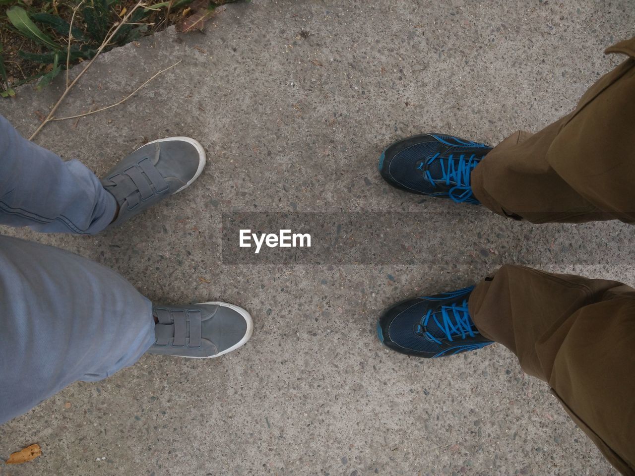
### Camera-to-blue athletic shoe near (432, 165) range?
32 in.

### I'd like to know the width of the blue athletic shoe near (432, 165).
4 in.

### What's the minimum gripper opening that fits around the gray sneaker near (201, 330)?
4 in.

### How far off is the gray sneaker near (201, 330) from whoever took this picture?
31 in.

